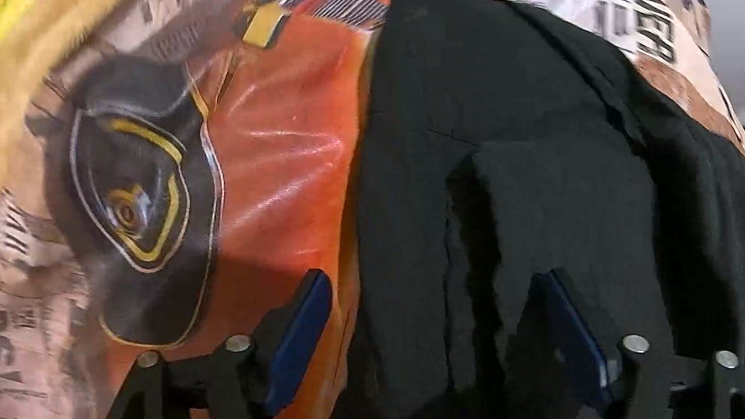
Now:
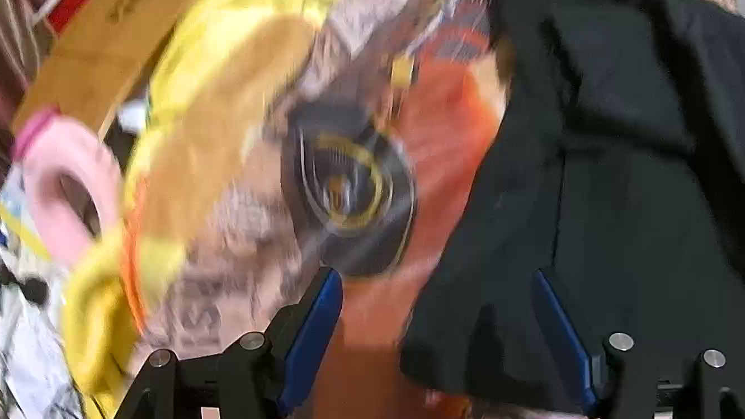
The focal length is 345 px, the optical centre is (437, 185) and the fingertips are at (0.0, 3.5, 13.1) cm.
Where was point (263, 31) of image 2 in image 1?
out of view
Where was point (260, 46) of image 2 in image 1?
out of view
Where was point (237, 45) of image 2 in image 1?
out of view
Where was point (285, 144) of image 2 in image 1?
[51, 136]
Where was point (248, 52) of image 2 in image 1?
out of view
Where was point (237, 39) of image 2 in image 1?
out of view
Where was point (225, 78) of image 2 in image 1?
[23, 20]
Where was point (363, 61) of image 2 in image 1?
[221, 2]
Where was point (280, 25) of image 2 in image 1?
out of view
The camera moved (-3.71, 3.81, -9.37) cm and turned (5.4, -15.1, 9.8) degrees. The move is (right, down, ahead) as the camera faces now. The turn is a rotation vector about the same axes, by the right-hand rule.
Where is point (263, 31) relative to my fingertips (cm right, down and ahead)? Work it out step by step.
Match in image 1: out of view, so can't triangulate
Estimated depth ≈ 22.1 cm
Right of the camera ≈ -13.4 cm
Down from the camera ≈ -11.9 cm
From the fingertips = (right, down, depth) - fingertips = (-13.4, -11.9, 22.1) - (0.0, 3.5, 13.1) = (-13.4, -15.4, 9.0) cm
Between the fingers? no
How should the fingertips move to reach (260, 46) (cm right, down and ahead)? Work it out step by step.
Match in image 1: out of view, so can't triangulate
Estimated depth ≈ 21.5 cm
Right of the camera ≈ -13.0 cm
Down from the camera ≈ -10.3 cm
From the fingertips = (right, down, depth) - fingertips = (-13.0, -10.3, 21.5) - (0.0, 3.5, 13.1) = (-13.0, -13.8, 8.4) cm
Between the fingers? no
